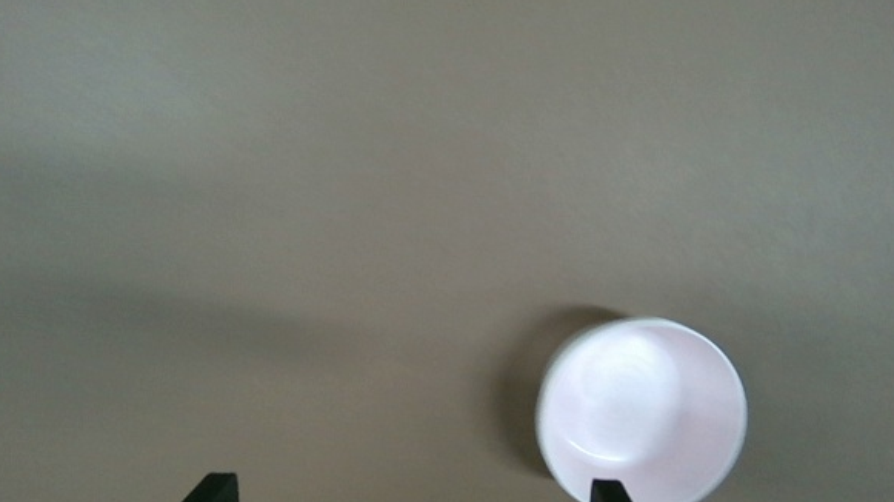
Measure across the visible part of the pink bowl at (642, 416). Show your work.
Physical span ≈ 12.3 cm
Edges: (538, 393), (743, 437)
Span in pixels = √((743 - 538)² + (437 - 393)²) = 210 px
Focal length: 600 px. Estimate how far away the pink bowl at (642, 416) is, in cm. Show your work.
Depth = focal length × physical span / span in pixels = 600 × 12.3 / 210 = 35.1 cm
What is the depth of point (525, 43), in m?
0.35
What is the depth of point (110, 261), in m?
0.36
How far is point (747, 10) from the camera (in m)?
0.36
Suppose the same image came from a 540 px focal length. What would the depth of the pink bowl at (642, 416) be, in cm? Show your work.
Depth = focal length × physical span / span in pixels = 540 × 12.3 / 210 = 31.6 cm
